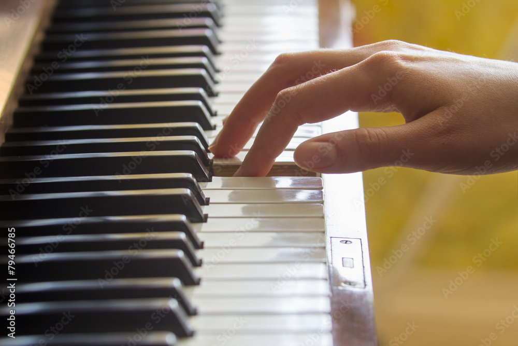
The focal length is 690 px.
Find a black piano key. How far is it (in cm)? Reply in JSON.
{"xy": [108, 132], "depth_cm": 30.2}
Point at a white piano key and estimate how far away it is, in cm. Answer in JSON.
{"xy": [258, 289], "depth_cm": 24.1}
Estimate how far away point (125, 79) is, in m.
0.34
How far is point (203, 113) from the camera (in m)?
0.32
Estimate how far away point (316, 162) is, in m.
0.26
